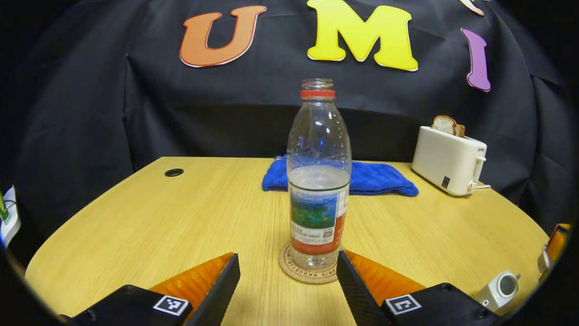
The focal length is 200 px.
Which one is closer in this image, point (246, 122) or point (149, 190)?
point (149, 190)

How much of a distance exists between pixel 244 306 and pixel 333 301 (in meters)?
0.09

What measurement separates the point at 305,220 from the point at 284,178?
0.25 metres

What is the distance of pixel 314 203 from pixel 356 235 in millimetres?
143

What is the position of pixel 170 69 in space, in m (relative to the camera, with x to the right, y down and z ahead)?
(-0.406, -0.374, 0.526)

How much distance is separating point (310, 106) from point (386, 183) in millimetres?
322

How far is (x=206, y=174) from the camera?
1.562 feet

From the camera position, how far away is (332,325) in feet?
0.40

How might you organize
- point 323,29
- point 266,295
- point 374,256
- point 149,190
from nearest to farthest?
point 266,295 → point 374,256 → point 149,190 → point 323,29

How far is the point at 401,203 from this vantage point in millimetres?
346

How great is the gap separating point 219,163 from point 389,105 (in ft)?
1.73

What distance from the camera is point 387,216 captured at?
30.4 centimetres

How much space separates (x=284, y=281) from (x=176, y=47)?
2.621 feet

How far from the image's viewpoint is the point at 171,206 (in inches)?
12.48

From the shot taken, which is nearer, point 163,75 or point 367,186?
point 367,186

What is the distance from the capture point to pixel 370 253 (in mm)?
222

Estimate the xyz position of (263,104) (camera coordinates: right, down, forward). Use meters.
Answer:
(-0.073, -0.189, 0.538)

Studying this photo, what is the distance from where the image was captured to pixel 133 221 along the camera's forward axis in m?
0.26

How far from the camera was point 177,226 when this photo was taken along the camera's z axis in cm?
26.3

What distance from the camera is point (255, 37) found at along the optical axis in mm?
495

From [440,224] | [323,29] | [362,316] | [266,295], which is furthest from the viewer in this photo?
[323,29]

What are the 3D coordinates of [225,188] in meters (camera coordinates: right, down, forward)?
(-0.135, 0.060, 0.403)
